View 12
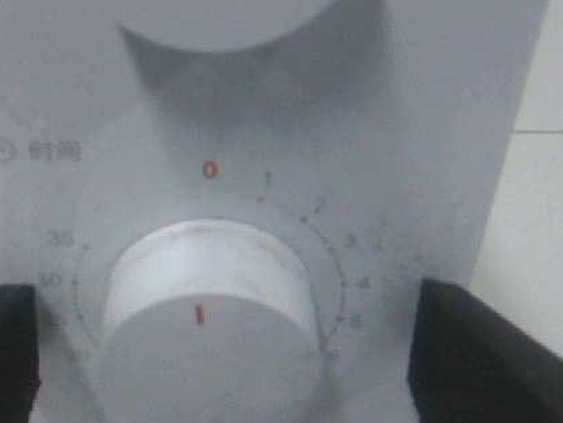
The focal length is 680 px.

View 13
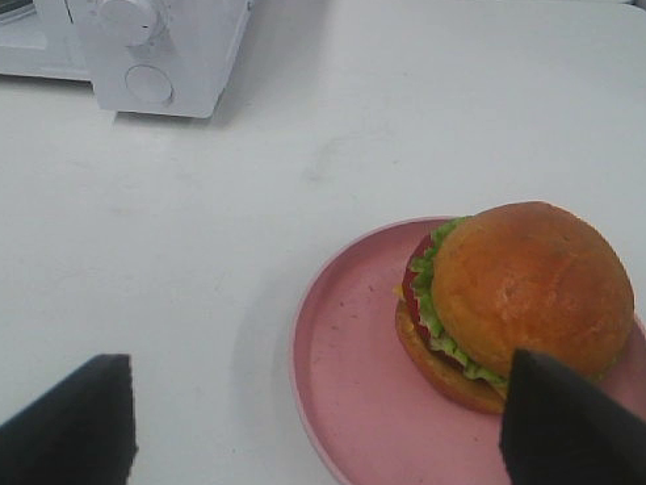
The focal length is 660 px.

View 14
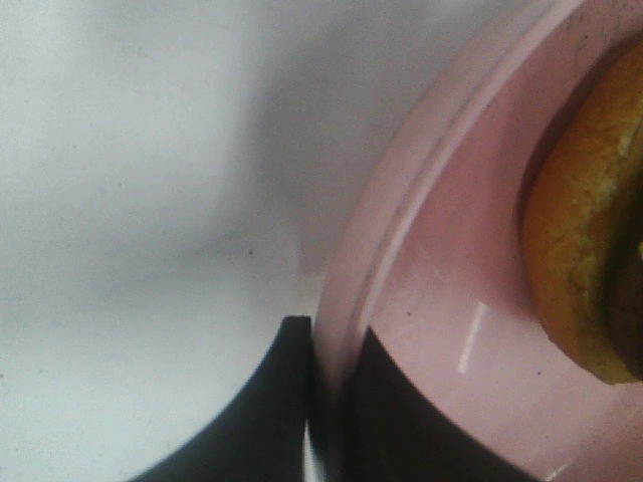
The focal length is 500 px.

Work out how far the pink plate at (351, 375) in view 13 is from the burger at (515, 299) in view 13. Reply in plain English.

Measured point to point, the pink plate at (351, 375) in view 13 and the burger at (515, 299) in view 13 are 0.114 m apart.

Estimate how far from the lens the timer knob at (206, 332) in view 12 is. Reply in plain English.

The distance between the lens and the timer knob at (206, 332) in view 12 is 0.110 m.

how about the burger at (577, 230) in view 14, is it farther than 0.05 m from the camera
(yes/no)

yes

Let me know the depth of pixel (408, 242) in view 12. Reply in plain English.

Pixel (408, 242) in view 12 appears at a camera distance of 0.123 m.

